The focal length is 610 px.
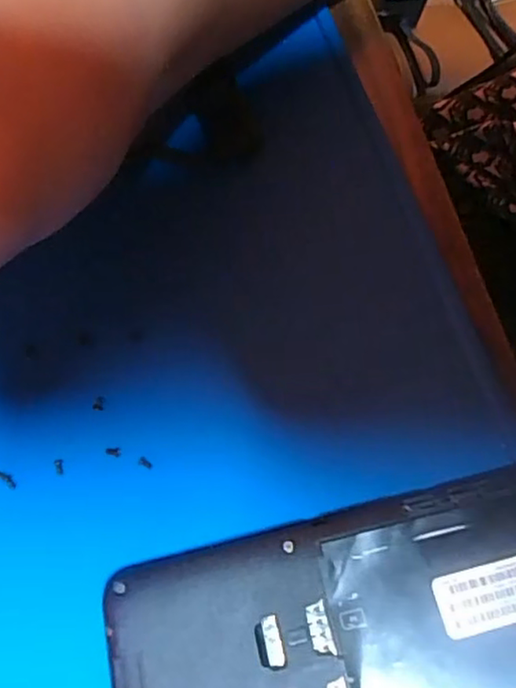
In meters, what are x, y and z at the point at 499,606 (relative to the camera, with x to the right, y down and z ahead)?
(0.056, 0.059, 0.155)

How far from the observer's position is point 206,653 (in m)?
0.14

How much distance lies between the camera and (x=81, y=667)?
15.3 cm

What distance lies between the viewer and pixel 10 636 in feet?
0.50

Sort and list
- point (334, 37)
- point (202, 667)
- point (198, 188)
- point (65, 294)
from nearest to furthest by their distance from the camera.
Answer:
point (202, 667)
point (65, 294)
point (198, 188)
point (334, 37)

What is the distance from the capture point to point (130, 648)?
0.466 feet

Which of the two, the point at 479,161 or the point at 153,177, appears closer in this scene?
the point at 153,177

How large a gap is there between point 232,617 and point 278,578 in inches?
0.52

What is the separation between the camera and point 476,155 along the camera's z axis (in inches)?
18.02

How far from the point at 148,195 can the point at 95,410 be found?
0.07 m

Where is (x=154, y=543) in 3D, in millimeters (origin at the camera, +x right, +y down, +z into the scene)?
(-26, 47, 156)

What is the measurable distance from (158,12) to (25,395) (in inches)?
4.14

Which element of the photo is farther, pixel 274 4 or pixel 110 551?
pixel 274 4

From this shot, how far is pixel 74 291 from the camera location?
177 millimetres

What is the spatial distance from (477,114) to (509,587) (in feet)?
1.40

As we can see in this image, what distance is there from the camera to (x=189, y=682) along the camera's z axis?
14.1 centimetres

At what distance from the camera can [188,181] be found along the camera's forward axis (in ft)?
0.64

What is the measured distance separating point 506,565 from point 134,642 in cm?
8.9

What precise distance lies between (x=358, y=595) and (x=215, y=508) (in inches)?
1.53

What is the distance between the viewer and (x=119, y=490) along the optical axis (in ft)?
0.52

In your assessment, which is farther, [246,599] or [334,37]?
[334,37]

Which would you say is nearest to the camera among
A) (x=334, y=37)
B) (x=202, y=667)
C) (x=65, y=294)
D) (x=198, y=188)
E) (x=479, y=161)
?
(x=202, y=667)

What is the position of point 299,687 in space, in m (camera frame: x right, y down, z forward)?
(0.008, 0.071, 0.142)
